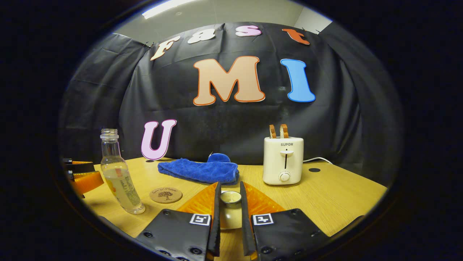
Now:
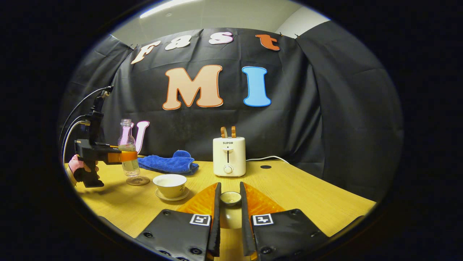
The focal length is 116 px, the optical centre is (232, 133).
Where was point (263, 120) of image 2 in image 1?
[310, 117]
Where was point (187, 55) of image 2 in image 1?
[216, 47]
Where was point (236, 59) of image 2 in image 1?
[271, 51]
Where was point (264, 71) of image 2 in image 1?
[303, 64]
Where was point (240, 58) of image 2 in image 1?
[275, 50]
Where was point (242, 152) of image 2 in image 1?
[300, 155]
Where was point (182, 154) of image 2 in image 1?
[220, 158]
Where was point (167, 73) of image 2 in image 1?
[196, 65]
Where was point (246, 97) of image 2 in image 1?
[290, 91]
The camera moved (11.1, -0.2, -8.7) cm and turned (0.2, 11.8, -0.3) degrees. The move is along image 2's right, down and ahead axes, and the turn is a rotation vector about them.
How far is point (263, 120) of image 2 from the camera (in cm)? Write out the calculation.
Same point in image 1: (310, 117)
Lens distortion: too large to triangulate
Depth by eye ≈ 66.9 cm
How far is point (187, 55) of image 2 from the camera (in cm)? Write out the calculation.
Same point in image 1: (216, 47)
Lens distortion: too large to triangulate
Depth by eye ≈ 64.7 cm
